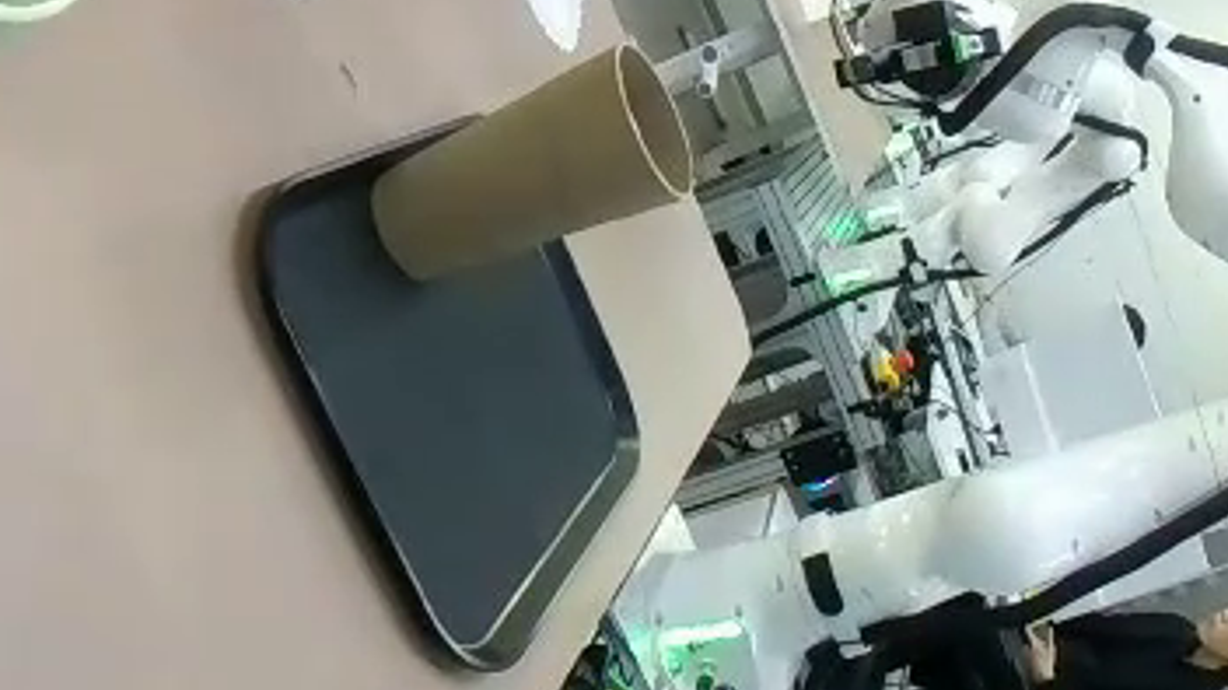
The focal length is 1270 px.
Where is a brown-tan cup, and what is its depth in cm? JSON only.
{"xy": [589, 152], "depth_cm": 60.1}
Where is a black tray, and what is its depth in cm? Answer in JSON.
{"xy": [474, 404], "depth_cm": 69.3}
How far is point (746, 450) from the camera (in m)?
2.942
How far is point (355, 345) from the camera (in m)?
0.600
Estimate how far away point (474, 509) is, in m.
0.655
